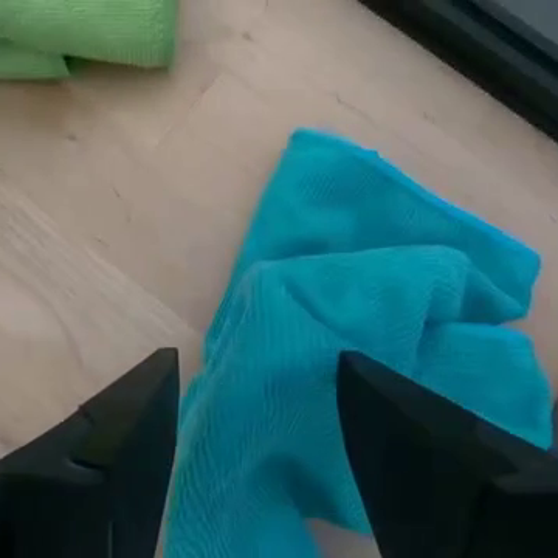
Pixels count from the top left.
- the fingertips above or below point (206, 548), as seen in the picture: above
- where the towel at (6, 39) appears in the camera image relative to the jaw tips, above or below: above
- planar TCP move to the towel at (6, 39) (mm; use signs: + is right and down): [-90, -76]
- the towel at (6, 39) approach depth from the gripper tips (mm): 116
